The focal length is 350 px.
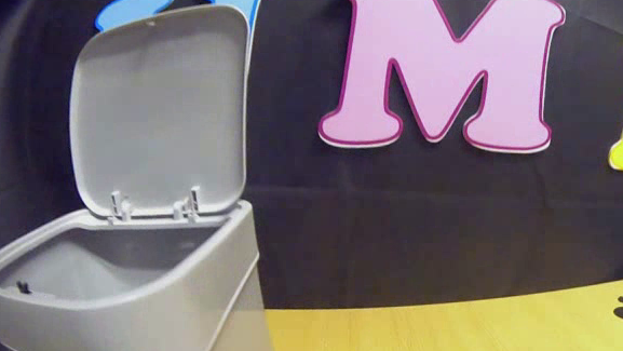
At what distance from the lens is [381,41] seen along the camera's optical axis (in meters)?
0.456

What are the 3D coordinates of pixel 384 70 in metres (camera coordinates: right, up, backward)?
(0.092, 0.169, -0.466)

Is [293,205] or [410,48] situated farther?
[293,205]

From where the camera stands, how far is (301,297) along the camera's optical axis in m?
0.583

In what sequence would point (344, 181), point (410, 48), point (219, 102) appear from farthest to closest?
point (344, 181)
point (410, 48)
point (219, 102)

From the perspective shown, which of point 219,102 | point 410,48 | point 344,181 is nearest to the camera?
point 219,102

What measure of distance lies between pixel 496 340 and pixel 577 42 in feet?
1.949

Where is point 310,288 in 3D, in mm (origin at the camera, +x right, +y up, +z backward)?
(-11, -218, -577)

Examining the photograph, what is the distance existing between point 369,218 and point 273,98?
9.95 inches

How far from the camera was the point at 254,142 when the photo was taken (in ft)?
1.671

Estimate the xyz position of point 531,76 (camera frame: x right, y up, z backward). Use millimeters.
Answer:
(320, 192, -440)

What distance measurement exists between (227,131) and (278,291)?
394 millimetres

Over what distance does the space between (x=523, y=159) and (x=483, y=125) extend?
0.322 feet

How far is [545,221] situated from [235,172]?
0.522 m

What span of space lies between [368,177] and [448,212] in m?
0.145

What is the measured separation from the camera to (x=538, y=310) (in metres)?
0.479

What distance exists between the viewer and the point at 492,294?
55.1 centimetres

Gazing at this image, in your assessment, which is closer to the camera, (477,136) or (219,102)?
(219,102)

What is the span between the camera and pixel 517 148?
18.44 inches

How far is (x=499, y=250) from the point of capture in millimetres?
524

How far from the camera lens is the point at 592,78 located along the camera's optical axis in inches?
16.85

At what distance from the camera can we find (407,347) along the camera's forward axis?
1.475ft

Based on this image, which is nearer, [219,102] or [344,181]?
[219,102]
